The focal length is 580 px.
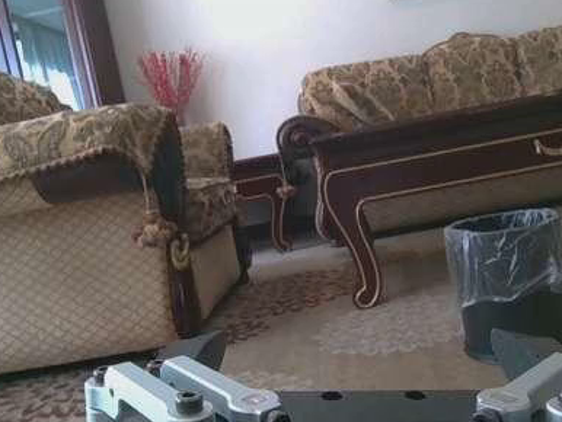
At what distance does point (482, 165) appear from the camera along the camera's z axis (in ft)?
5.180

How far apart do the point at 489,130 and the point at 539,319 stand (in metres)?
0.686

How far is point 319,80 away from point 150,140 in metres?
2.124

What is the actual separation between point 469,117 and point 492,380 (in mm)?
749

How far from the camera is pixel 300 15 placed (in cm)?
363.6

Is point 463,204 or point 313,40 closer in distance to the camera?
point 463,204

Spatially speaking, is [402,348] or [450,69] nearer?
[402,348]

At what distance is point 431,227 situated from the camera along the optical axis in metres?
2.781

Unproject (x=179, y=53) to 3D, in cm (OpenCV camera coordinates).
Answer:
(-64.2, -101.3, 374.6)

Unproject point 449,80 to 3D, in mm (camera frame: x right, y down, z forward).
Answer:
(983, -762, 3280)

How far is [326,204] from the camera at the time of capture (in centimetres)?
164.5

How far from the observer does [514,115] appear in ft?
5.050

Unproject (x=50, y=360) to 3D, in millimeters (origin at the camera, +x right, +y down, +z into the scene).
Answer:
(-598, 389, 1549)

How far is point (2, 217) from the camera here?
1518 mm

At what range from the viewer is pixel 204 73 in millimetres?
3741

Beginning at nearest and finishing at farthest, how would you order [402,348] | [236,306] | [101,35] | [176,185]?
[402,348], [176,185], [236,306], [101,35]

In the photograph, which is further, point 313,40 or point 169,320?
point 313,40

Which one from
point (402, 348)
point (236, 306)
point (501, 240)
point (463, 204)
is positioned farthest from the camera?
point (463, 204)

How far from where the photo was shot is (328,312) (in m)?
1.702

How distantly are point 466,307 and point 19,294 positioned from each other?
1.125m

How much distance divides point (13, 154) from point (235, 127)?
95.71 inches

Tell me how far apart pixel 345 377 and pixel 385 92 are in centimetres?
239.3

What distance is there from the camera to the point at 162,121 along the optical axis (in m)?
1.424
